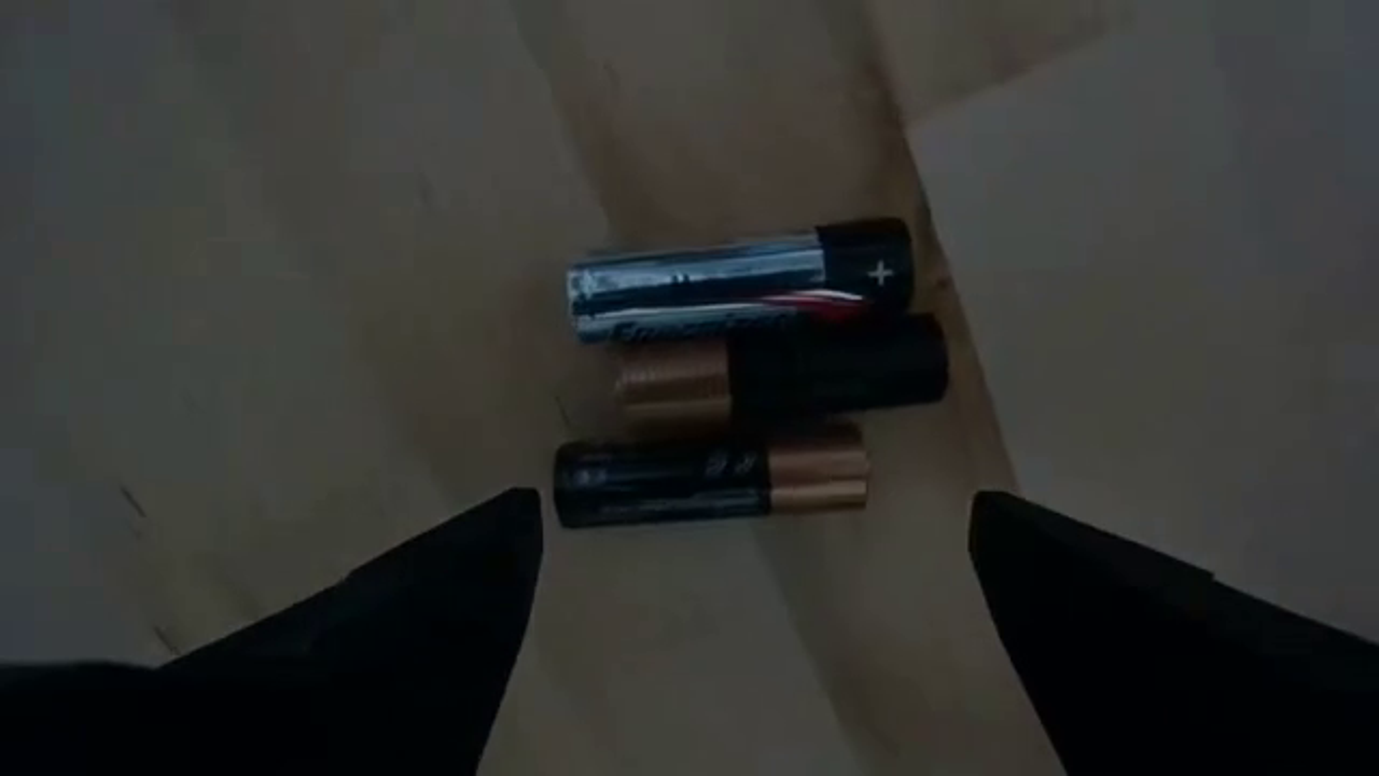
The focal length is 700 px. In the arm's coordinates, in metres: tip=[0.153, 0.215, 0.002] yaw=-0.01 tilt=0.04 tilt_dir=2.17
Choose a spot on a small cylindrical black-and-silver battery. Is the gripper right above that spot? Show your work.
Small cylindrical black-and-silver battery: at (830, 272)
Spot straight below the gripper: (764, 509)
Offset right in the picture ≈ 0.008 m
Offset up in the picture ≈ 0.037 m
Picture right, in the arm's axes = (cos(yaw), sin(yaw)) = (cos(-0.01), sin(-0.01)) = (1.000, -0.010)
Picture up, in the arm's axes = (-sin(yaw), cos(yaw)) = (0.010, 1.000)
Move = offset right × picture right + offset up × picture up = 0.008 × (1.000, -0.010) + 0.037 × (0.010, 1.000) = (0.008, 0.037) m
New position = tip + move = (0.153, 0.215) + (0.008, 0.037) = (0.161, 0.252) m
Length of the move = √(0.008² + 0.037²) = 0.038 m
Lined up (within 0.02 m)? 0.038 ≥ 0.02, so no
